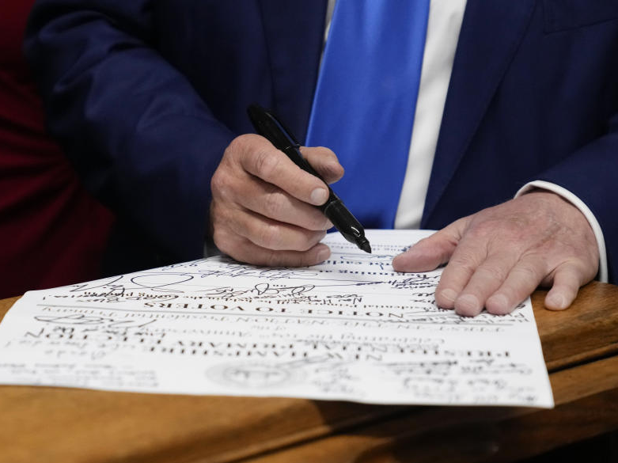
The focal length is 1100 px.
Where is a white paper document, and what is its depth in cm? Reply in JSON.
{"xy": [274, 333], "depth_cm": 58.8}
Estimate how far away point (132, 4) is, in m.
0.97
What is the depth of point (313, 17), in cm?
91.8
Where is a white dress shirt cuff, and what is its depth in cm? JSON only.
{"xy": [584, 211], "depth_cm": 75.8}
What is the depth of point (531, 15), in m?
0.90
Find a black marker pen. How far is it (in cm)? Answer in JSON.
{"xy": [294, 154], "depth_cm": 74.7}
